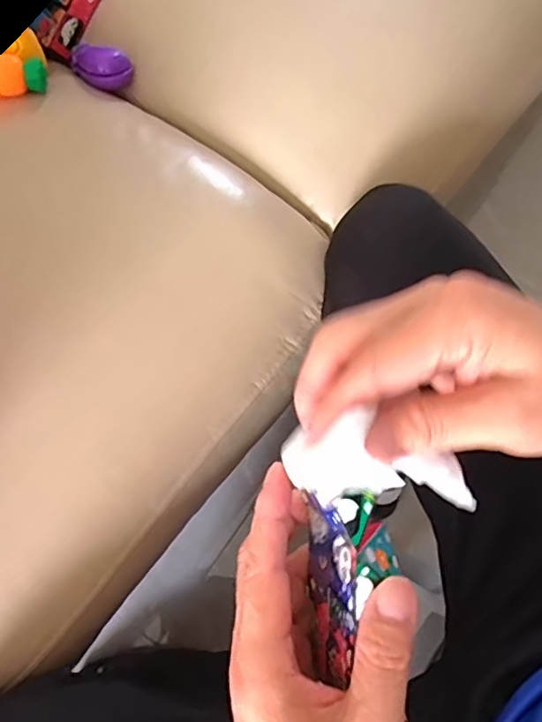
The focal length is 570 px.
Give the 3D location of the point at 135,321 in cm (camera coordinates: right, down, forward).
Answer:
(-11.1, -3.2, 46.5)

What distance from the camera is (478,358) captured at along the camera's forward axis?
223mm

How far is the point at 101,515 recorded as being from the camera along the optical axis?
41.7 centimetres

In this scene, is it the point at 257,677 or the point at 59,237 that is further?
the point at 59,237

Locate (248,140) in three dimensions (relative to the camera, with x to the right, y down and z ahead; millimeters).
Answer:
(-20, -200, 514)

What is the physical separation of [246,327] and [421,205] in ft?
0.541

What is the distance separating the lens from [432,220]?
43.3 centimetres

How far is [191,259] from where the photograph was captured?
0.472 m

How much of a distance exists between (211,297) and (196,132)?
17.1 centimetres

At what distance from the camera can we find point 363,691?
0.742 ft

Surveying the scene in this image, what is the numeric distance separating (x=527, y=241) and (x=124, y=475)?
2.624 ft

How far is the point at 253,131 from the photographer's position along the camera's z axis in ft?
1.689

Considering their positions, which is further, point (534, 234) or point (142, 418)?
point (534, 234)

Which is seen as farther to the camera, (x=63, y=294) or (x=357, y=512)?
(x=63, y=294)

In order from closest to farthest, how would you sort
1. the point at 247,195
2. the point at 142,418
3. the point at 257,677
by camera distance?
1. the point at 257,677
2. the point at 142,418
3. the point at 247,195

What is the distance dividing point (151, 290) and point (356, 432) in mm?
295

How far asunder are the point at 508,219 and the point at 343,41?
526mm

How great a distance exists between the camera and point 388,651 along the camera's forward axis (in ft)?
0.754

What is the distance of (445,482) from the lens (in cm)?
23.4

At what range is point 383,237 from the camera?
44.7 cm

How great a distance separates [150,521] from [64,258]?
229 millimetres

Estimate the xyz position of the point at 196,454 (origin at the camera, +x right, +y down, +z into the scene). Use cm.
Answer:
(-5.8, 7.3, 44.1)

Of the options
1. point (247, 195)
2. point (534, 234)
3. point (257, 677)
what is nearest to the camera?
point (257, 677)
